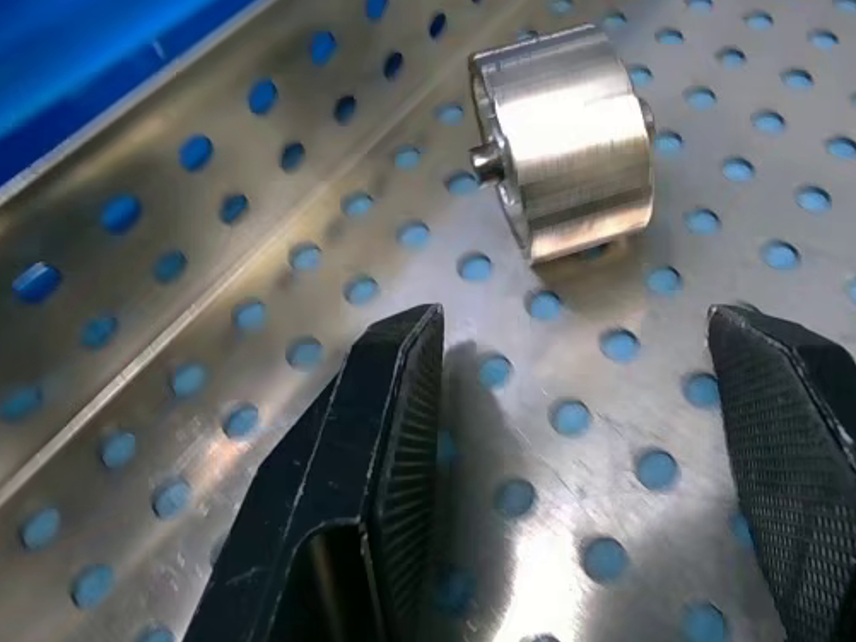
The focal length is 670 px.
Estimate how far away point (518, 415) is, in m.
0.105
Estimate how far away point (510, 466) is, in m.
0.100
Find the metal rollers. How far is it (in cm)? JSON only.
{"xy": [564, 144], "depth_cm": 10.1}
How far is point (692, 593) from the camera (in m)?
0.087
